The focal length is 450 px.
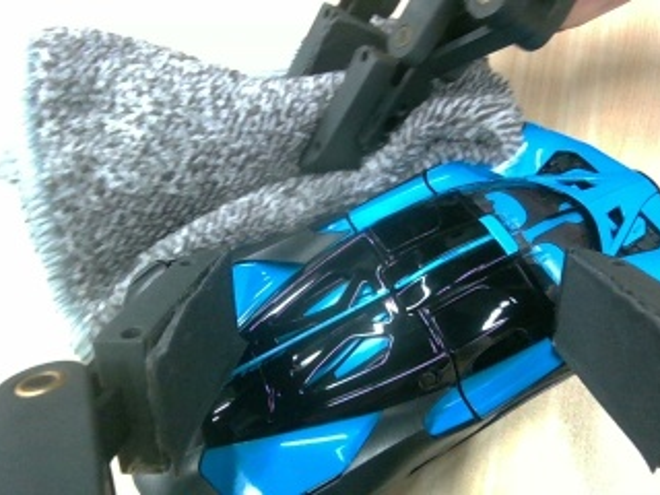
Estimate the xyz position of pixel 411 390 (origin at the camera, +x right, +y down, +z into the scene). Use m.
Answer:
(0.016, 0.027, 0.084)

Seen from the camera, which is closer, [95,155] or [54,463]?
[54,463]

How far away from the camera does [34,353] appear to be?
0.442ft

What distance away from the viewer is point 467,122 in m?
0.12

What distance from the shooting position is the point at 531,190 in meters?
0.11

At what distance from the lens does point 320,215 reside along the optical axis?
0.406 ft

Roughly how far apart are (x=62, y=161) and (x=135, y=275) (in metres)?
0.03

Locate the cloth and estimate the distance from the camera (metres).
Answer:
(151, 145), 0.113 metres

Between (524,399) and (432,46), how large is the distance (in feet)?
0.26

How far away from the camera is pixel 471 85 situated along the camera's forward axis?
4.82 inches

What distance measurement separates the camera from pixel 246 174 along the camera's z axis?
4.83 inches

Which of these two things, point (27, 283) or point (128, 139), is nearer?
point (128, 139)

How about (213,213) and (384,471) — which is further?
(213,213)

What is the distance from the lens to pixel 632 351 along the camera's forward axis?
67mm

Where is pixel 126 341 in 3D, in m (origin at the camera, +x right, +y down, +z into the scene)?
(-0.028, 0.013, 0.062)

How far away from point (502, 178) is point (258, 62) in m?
0.12

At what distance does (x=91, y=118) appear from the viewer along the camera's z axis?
0.369 feet

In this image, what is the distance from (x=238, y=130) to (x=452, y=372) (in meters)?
0.08
